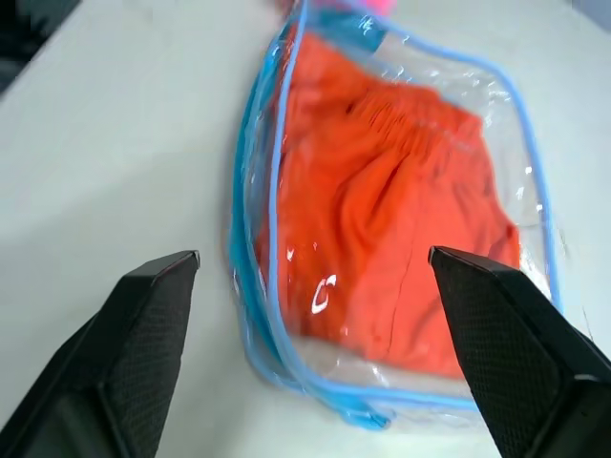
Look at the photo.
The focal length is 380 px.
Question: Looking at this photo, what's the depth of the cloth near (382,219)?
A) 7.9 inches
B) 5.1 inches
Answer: A)

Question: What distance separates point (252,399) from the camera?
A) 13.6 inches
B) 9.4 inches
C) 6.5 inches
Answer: C)

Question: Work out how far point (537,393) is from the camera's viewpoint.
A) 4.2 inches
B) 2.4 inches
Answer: B)

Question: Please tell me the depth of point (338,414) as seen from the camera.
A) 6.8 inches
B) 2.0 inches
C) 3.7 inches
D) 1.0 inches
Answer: A)

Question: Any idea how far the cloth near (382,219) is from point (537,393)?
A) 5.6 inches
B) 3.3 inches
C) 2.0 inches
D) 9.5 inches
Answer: A)

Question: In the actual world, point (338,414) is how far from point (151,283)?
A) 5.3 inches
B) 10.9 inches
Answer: A)

